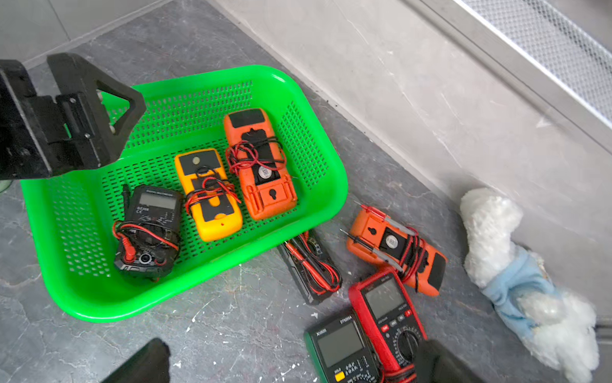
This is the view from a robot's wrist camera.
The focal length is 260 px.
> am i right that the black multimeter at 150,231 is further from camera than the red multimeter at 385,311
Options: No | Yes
No
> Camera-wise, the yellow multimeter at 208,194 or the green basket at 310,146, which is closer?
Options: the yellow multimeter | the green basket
the yellow multimeter
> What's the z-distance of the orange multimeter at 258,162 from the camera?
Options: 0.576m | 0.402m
0.402m
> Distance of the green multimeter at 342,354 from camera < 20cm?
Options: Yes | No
No
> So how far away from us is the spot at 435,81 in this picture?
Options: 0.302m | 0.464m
0.464m
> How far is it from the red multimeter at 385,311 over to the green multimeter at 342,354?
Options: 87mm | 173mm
87mm
